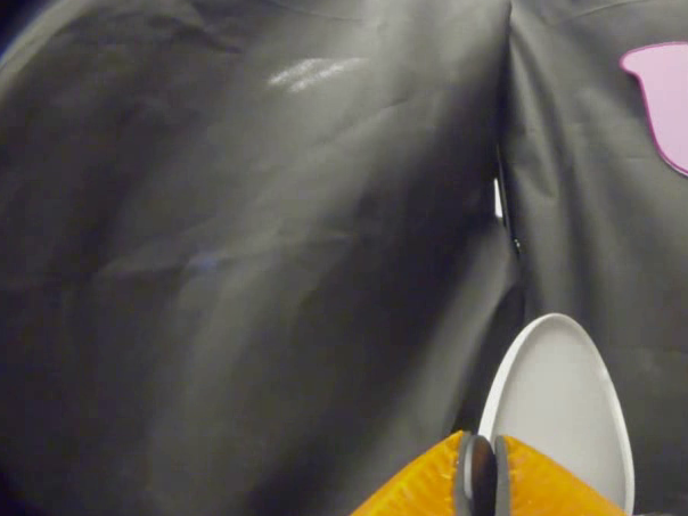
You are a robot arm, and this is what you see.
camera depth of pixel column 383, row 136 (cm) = 35.5
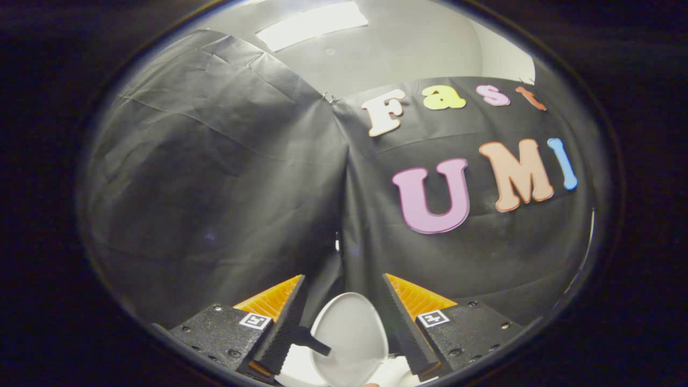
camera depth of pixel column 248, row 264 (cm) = 31.6
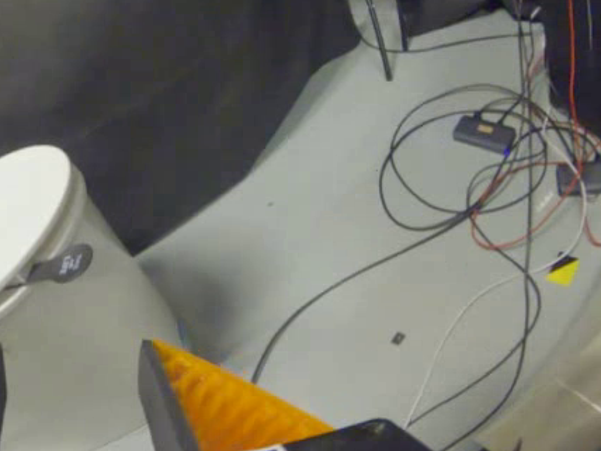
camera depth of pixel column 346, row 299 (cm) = 57.9
